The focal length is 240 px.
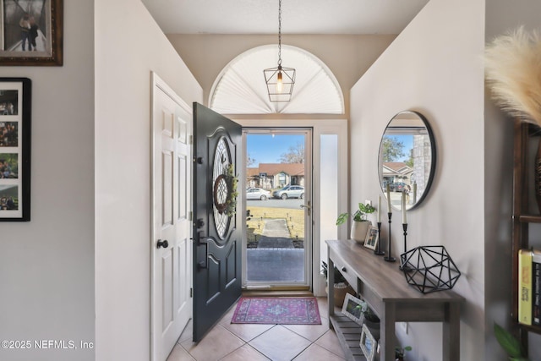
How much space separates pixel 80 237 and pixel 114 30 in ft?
3.42

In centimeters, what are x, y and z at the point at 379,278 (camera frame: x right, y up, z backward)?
(64, -58, -142)

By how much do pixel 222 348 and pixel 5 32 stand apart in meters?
2.41

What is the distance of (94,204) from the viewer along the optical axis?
111 centimetres

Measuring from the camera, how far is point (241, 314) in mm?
2490

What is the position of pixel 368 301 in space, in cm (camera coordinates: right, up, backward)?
(60, -75, -148)

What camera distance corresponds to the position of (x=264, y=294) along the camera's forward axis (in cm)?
287

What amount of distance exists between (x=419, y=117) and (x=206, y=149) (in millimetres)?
1658

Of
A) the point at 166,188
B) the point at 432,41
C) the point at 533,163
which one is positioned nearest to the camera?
the point at 533,163

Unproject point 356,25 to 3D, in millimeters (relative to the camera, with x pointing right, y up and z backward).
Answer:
(948, 1710, -2648)

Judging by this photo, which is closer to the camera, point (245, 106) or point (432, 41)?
point (432, 41)

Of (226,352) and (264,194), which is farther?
(264,194)

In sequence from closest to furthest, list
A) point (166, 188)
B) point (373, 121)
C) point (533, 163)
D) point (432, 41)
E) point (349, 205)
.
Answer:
1. point (533, 163)
2. point (432, 41)
3. point (166, 188)
4. point (373, 121)
5. point (349, 205)

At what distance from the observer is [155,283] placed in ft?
5.57

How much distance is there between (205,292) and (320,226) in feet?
4.84

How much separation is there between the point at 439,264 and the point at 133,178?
5.84 ft

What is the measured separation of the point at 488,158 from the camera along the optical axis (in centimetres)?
109

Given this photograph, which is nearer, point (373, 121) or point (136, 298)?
point (136, 298)

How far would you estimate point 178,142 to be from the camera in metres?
2.14

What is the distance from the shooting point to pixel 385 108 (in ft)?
6.56

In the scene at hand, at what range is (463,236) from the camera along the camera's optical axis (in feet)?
3.96

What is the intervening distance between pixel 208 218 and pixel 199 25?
213cm

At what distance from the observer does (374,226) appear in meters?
2.11
